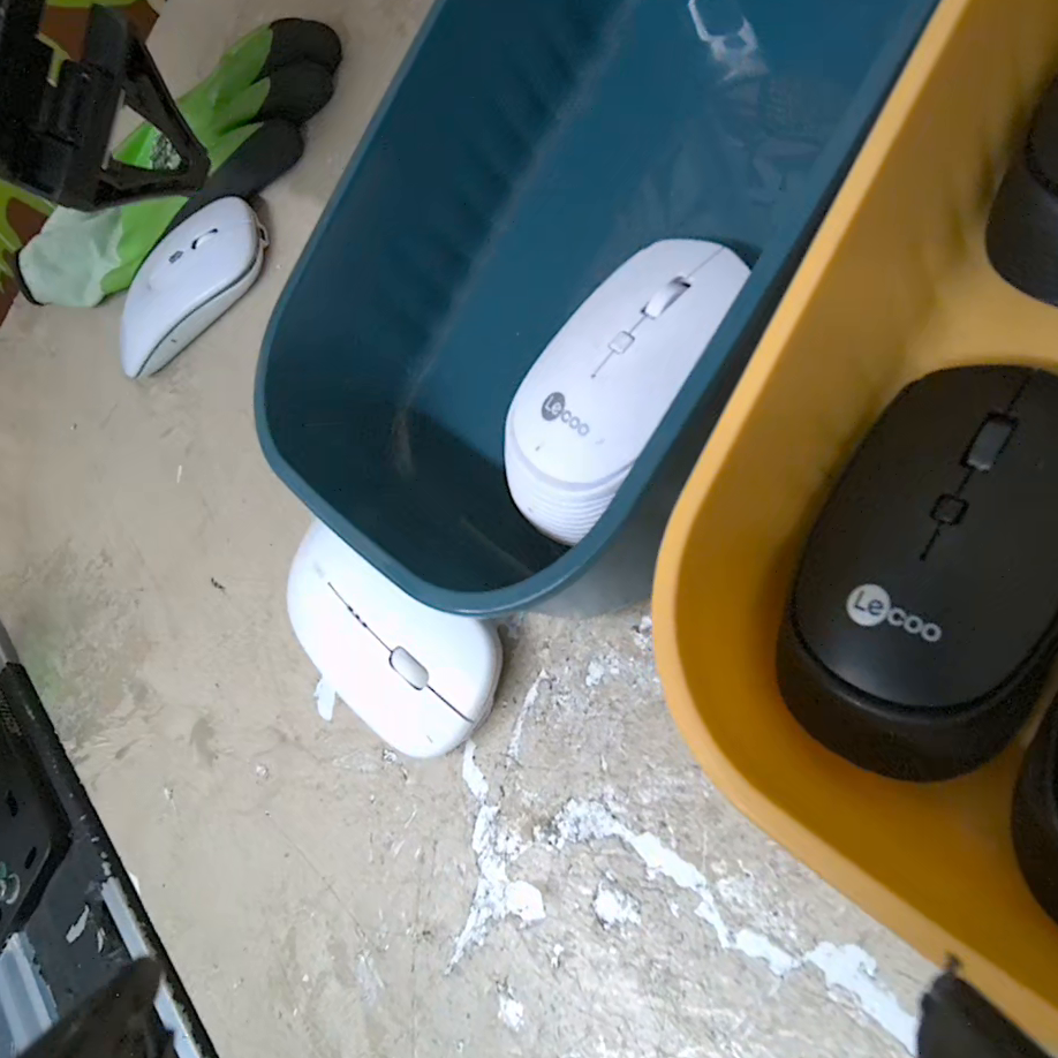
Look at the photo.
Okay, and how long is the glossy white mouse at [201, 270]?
~0.102 m
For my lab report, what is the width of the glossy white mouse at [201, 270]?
~0.051 m
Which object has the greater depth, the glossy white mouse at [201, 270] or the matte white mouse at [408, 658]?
the glossy white mouse
